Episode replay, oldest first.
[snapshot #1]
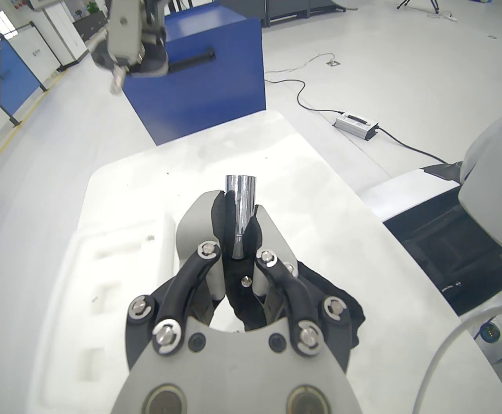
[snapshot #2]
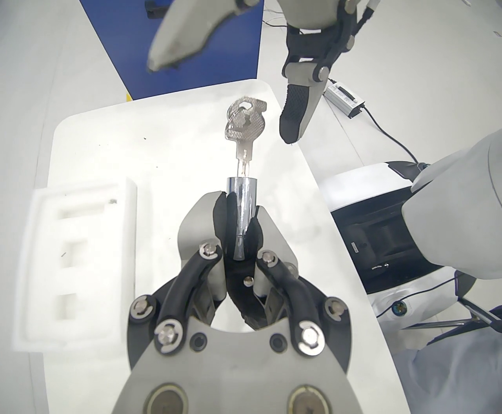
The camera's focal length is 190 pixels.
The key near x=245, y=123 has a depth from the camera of 0.12 meters.
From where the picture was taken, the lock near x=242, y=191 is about 0.11 meters away.
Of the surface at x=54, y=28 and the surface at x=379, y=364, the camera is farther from the surface at x=54, y=28.
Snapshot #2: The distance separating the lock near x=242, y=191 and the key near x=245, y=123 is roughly 0.04 meters.
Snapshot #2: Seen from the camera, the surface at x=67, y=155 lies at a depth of 0.43 meters.
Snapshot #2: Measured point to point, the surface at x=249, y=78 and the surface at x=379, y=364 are 0.78 meters apart.
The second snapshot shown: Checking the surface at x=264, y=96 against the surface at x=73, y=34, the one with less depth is the surface at x=264, y=96.
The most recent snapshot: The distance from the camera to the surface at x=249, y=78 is 0.59 meters.
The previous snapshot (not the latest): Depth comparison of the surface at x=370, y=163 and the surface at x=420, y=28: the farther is the surface at x=420, y=28.
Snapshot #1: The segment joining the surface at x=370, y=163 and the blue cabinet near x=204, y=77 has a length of 1.13 meters.
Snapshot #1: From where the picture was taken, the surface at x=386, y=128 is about 1.31 meters away.
